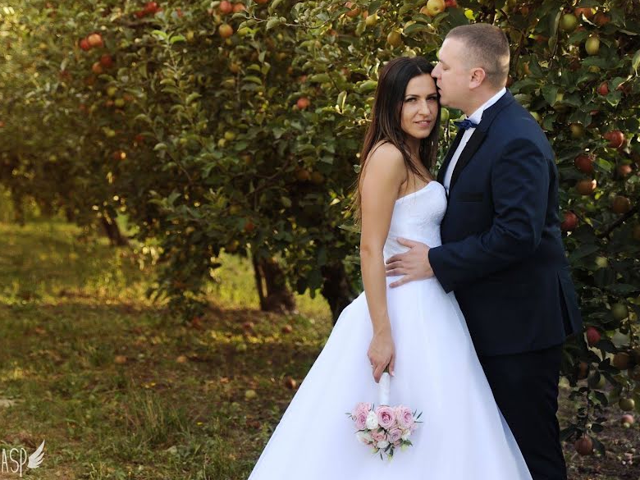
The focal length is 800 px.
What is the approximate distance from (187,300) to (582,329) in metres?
3.96

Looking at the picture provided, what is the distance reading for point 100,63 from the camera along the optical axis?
17.1 feet

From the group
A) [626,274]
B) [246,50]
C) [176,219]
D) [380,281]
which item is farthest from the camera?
[176,219]

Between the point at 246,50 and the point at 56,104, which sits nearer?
the point at 246,50

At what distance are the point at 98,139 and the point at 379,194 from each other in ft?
13.9

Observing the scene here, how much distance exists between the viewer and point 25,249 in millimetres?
12628

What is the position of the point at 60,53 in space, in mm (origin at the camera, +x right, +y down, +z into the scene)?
(-1816, -1302, 5600)

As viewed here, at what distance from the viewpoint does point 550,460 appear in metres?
2.74

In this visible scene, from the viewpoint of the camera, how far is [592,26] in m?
3.08

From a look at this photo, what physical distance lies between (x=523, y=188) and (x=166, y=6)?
3.31 metres

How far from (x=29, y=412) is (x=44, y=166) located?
19.7ft

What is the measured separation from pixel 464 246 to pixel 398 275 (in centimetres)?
27

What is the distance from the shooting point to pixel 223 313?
863 centimetres

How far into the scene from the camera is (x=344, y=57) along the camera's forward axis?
161 inches

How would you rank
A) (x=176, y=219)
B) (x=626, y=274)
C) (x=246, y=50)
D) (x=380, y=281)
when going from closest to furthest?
(x=380, y=281), (x=626, y=274), (x=246, y=50), (x=176, y=219)

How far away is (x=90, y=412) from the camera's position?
4.76 meters

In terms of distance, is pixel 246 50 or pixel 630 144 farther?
pixel 246 50

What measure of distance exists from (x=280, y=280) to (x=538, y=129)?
3.55 metres

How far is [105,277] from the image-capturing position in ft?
33.4

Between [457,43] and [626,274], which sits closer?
[457,43]

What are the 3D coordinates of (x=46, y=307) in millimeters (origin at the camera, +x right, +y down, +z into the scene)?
(-2870, 706, 8395)

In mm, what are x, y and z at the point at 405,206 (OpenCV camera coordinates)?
(286, -112, 2680)

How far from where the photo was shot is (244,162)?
4.78m
